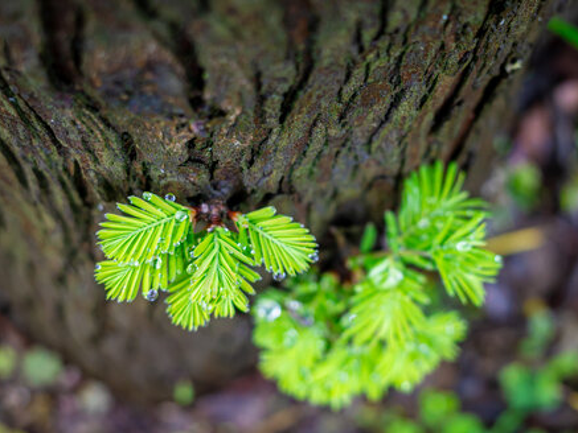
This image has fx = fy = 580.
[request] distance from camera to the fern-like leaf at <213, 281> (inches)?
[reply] 5.0 in or so.
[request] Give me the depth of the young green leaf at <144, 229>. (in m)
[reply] I'd say 0.129 m.
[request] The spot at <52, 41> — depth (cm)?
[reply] It's roughly 11.0 cm from the lens.
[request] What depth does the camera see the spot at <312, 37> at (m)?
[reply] That's 0.115 m.
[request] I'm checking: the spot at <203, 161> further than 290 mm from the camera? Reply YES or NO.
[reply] NO.
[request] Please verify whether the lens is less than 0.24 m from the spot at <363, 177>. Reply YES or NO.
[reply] YES.
